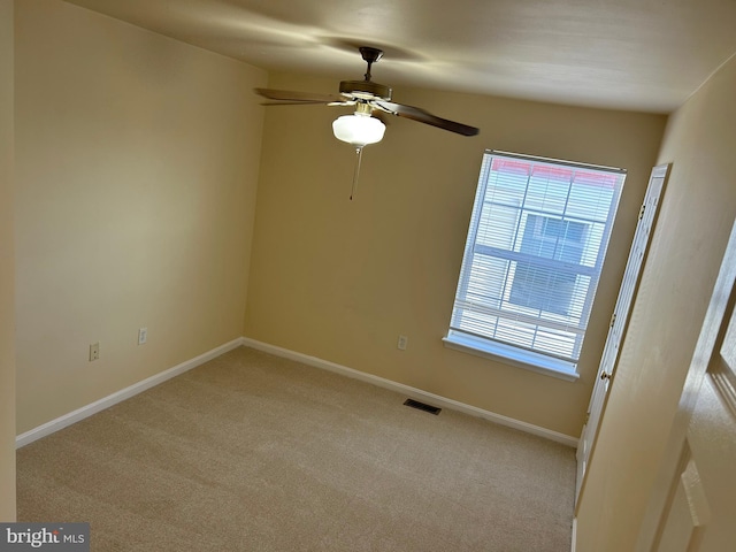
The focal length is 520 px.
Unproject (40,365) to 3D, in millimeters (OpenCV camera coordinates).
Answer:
(-1892, 515, 2992)

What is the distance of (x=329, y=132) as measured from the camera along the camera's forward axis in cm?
424

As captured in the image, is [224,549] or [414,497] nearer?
[224,549]

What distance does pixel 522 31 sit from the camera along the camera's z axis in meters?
1.82

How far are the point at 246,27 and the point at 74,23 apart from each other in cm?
95

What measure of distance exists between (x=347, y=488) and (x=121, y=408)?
167cm

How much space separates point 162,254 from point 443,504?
2.52m

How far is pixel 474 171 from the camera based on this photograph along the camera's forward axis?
3869 millimetres

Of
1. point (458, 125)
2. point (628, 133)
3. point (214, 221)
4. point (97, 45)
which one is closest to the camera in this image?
point (458, 125)

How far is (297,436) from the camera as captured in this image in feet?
11.5

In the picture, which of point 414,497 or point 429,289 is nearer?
point 414,497

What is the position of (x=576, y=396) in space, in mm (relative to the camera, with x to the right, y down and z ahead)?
(1564, 900, 3877)

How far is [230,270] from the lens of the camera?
14.8ft

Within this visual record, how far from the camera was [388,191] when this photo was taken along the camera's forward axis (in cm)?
413

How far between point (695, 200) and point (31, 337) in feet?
10.7

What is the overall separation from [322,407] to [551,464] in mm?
1697

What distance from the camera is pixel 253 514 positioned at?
8.88 ft

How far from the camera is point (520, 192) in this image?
3.80m

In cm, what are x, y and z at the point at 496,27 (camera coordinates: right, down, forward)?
(45, -87, 181)

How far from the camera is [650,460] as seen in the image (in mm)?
1467

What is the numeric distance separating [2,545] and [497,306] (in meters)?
3.26

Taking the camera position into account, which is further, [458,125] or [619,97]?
[619,97]

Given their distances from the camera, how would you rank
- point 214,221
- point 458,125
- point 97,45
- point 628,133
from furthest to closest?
1. point 214,221
2. point 628,133
3. point 97,45
4. point 458,125
